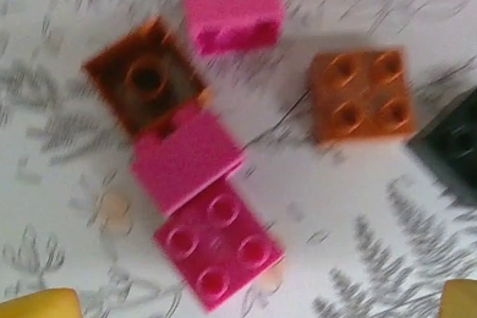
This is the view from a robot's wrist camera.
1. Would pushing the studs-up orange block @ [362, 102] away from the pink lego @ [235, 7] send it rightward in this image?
yes
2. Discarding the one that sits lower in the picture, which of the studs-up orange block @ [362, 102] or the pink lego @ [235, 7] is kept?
the pink lego
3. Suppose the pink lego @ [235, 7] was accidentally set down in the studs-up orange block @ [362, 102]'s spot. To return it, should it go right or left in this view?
left
